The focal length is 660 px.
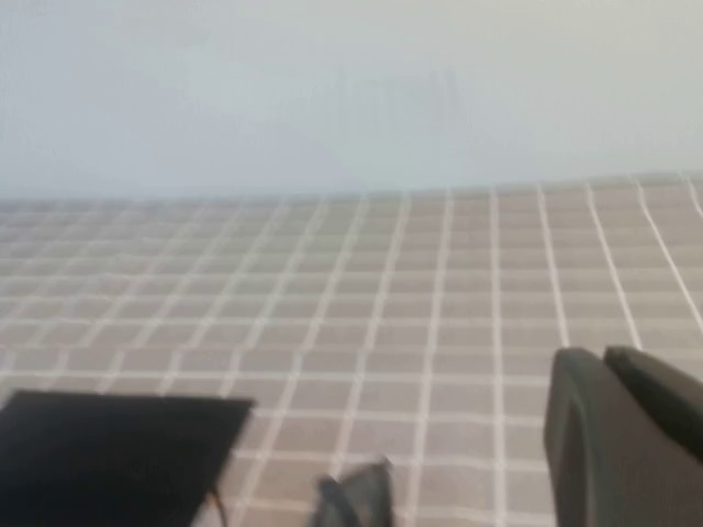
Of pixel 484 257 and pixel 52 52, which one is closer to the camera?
pixel 484 257

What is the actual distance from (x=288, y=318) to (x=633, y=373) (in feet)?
1.497

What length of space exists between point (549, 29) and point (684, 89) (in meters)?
0.148

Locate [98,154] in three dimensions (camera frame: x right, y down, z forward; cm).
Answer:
(-28.8, -13.8, 78.5)

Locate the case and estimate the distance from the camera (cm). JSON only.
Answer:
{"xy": [110, 461], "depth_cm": 40.5}

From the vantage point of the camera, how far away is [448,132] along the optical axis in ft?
2.298

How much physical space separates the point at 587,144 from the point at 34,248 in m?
0.600

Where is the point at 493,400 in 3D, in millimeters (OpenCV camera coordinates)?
(100, 85, 437)

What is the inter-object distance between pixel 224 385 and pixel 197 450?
7.6cm

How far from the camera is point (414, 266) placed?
0.609 m

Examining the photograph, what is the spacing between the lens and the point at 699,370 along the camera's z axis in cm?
44.7

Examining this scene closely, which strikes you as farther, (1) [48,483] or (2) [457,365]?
(2) [457,365]

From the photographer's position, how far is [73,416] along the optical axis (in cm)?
44.3

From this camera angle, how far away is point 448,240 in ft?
2.126

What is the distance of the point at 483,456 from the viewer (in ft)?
1.296

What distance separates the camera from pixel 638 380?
101mm

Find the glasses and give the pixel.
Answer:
[357, 499]

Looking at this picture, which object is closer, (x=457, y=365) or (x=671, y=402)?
(x=671, y=402)

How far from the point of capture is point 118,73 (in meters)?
0.722
